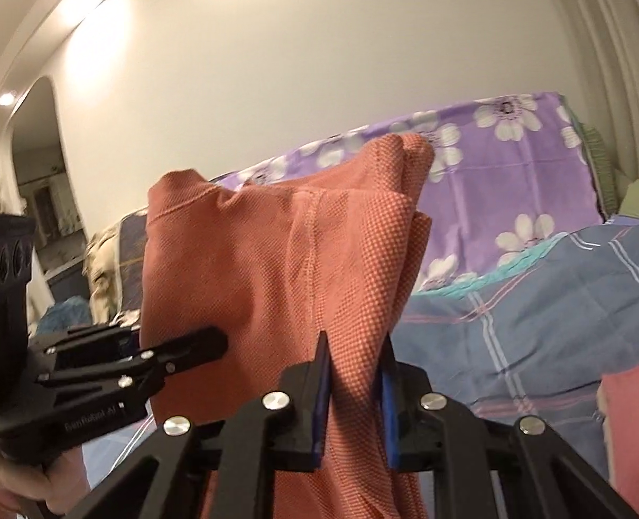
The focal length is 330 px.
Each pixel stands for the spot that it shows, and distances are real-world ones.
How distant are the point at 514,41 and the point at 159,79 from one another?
1.577 metres

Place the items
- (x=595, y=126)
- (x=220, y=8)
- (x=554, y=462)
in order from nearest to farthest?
(x=554, y=462) → (x=595, y=126) → (x=220, y=8)

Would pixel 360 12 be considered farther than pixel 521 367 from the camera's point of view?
Yes

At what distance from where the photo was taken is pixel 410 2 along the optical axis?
3.035 ft

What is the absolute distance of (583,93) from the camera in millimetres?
851

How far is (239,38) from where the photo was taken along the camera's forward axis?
1.123 metres

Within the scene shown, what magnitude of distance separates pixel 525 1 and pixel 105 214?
2.319m

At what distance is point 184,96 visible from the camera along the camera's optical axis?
1.257 m

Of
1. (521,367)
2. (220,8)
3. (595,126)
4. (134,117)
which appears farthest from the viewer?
(134,117)

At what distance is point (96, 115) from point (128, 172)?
476 millimetres

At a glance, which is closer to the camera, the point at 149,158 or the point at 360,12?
the point at 360,12

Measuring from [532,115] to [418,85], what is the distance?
0.427 m

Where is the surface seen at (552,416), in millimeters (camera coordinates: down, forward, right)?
(188, 275, 267)

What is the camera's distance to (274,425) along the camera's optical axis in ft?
0.253

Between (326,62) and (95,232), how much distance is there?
4.753 ft

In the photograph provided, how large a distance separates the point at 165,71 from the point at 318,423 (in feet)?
5.501

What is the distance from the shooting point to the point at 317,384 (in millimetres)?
93

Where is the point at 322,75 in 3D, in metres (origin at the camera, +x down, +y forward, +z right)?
(-0.702, 1.098, -0.002)

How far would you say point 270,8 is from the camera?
105.2cm

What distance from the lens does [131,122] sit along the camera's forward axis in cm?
136.3

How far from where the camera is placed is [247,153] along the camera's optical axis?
4.116 ft

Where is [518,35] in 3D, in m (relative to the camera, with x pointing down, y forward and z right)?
(-0.886, 0.860, 0.748)

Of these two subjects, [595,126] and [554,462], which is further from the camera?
[595,126]
